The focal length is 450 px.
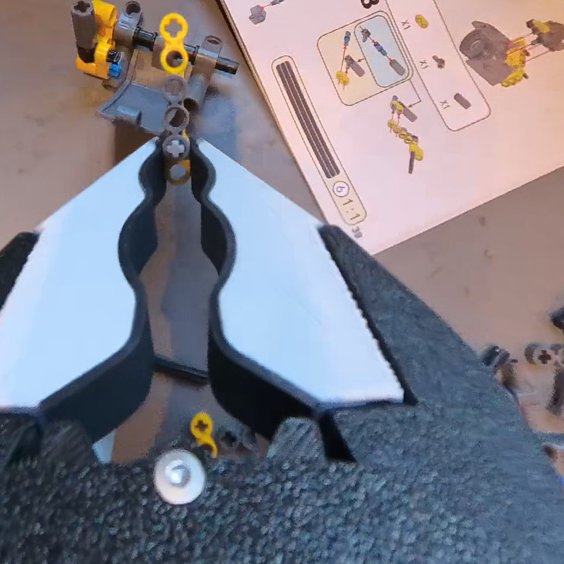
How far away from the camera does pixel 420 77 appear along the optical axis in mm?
179

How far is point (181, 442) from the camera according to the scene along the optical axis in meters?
0.170

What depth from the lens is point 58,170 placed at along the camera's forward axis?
0.154 metres

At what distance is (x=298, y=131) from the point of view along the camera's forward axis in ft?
0.559

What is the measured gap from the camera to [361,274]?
92 millimetres

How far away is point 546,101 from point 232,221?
0.156 meters

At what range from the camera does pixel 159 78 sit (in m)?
0.154

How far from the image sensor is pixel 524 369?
0.194 meters

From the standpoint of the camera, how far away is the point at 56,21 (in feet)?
0.487

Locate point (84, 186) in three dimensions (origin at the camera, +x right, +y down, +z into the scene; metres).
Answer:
(-0.075, -0.036, 0.156)

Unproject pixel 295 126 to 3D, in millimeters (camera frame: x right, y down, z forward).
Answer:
(4, -61, 170)

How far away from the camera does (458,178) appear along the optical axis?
0.185m

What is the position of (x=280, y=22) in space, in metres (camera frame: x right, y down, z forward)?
(0.000, -0.100, 0.160)

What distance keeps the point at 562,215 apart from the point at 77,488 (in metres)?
0.196
